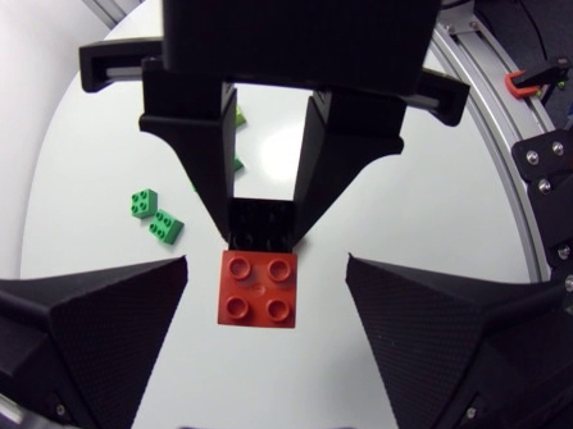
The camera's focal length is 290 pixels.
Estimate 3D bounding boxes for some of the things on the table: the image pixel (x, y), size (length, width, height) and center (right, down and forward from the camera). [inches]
1. green toy brick: [164, 227], [1.3, 1.2, 0.9], [-5.6, 0.7, 13.0] in
2. green toy brick: [144, 204], [1.3, 1.3, 0.9], [-7.2, -0.4, 13.8] in

